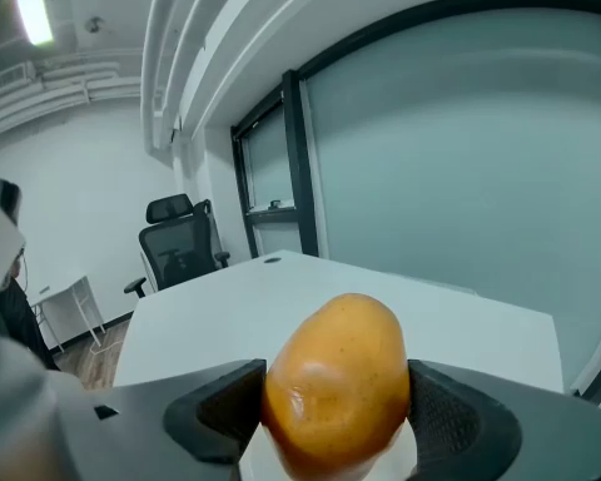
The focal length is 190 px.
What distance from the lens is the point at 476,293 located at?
1.897 feet

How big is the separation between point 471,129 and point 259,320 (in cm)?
92.6

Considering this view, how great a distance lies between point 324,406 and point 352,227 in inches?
41.12

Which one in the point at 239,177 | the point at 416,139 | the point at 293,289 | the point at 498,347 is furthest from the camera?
the point at 239,177

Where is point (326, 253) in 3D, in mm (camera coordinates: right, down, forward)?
(169, 86, 1256)

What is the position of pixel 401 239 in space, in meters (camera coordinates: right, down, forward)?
(0.481, -0.013, 0.830)

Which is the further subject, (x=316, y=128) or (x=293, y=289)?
(x=316, y=128)

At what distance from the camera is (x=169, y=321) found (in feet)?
1.36

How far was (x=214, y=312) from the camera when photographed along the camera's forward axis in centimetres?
42.8

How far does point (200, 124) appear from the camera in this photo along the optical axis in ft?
5.62

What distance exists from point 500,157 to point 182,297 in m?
1.17

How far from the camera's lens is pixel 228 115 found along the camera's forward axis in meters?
1.53

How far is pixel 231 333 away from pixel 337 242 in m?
0.92

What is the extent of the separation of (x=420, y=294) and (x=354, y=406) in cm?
36.2

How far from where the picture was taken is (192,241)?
4.469 feet

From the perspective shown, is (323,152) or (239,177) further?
(239,177)

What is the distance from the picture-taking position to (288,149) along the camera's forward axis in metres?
1.17

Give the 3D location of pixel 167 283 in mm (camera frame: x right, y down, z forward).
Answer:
(-975, 279, 1253)

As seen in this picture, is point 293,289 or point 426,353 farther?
point 293,289

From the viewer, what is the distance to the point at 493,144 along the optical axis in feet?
1.44

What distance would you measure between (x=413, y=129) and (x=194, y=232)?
1.49 metres

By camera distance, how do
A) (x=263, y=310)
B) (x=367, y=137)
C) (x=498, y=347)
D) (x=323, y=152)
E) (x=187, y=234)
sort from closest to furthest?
1. (x=498, y=347)
2. (x=263, y=310)
3. (x=367, y=137)
4. (x=323, y=152)
5. (x=187, y=234)

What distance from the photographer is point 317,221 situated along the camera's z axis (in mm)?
1235
